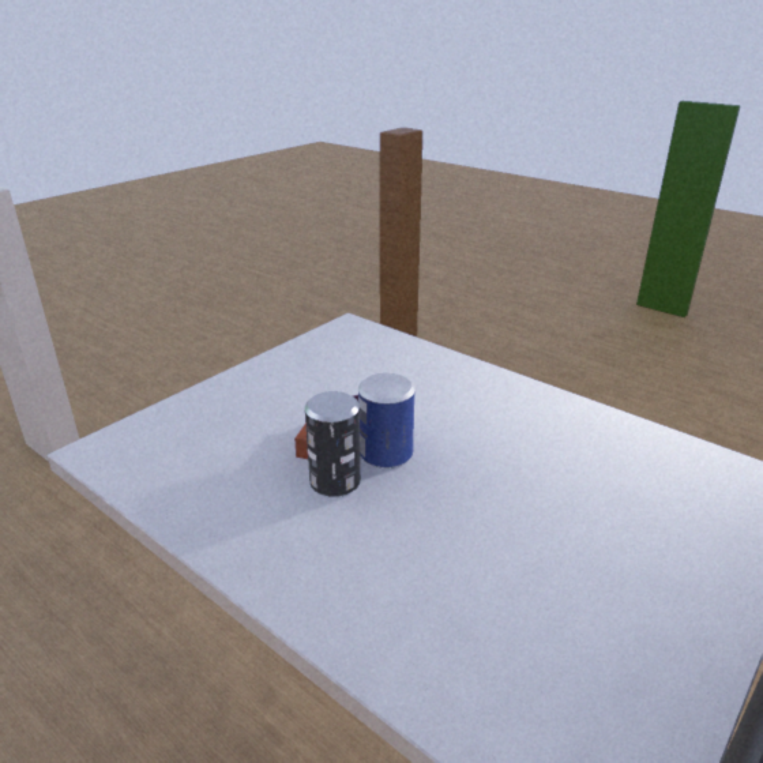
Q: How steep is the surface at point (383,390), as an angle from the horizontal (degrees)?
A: 0
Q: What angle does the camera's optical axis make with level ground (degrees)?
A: 30
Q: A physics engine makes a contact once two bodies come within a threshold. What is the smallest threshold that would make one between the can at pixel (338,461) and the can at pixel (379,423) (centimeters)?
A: 2.2
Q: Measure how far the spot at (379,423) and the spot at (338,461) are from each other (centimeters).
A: 7.9
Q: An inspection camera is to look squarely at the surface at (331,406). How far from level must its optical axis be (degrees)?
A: 90
